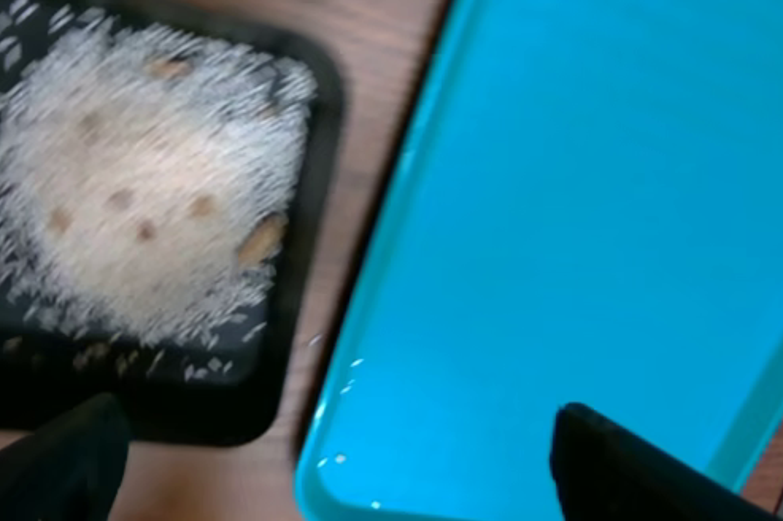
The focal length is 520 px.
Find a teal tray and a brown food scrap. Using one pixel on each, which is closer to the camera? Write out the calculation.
Teal tray: pixel (605, 269), depth ≈ 29.0 cm
Brown food scrap: pixel (261, 245), depth ≈ 24.8 cm
Depths: 24.8 < 29.0
Closer to the camera: brown food scrap
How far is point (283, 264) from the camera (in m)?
0.252
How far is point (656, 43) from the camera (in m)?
0.254
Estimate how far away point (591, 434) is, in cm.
8.2
